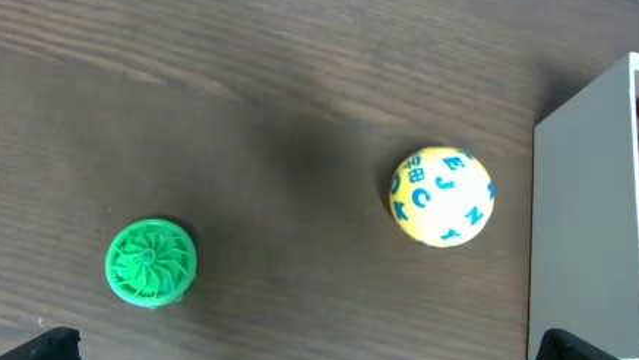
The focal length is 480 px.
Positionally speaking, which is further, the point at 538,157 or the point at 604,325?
the point at 538,157

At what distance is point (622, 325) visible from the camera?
0.25m

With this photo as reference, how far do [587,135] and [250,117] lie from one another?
0.23 meters

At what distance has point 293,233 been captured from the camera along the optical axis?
32.2 centimetres

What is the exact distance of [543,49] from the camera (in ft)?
1.41

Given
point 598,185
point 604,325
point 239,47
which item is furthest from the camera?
point 239,47

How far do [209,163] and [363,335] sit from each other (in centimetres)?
15.5

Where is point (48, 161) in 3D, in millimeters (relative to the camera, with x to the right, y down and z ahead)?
(-180, -12, 308)

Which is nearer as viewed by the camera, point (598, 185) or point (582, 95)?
point (598, 185)

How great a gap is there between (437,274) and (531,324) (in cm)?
7.2

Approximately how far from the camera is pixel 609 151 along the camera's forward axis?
29.2 cm

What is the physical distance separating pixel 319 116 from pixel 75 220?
7.24 inches

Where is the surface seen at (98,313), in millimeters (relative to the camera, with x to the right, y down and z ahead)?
(-134, 81, 280)

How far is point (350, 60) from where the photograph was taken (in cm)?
38.4

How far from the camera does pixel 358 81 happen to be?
1.242 feet

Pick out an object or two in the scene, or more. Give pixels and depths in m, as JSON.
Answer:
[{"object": "container", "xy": [584, 237], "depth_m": 0.296}, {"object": "green round toy", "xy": [151, 262], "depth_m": 0.272}]

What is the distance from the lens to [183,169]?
32.4cm

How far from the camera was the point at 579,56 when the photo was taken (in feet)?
1.43
